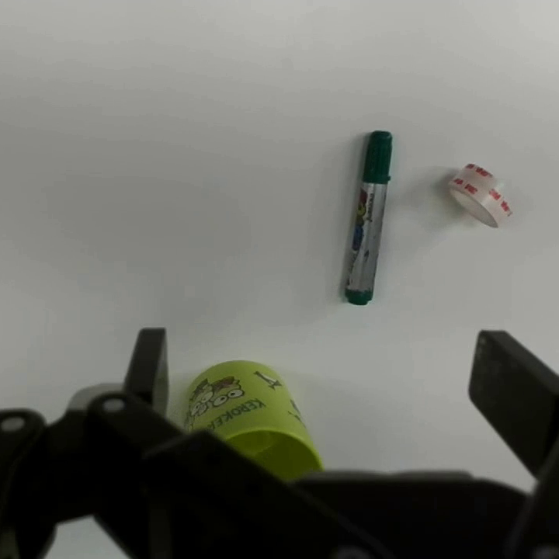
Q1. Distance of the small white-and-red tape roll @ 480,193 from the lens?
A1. It's about 36.3 centimeters away.

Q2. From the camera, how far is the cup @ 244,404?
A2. Approximately 36.0 centimeters.

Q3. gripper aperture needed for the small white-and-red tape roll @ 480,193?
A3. 4.3 centimeters, roughly.

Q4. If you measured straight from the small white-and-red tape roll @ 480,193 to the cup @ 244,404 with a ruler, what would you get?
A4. ~20.2 centimeters

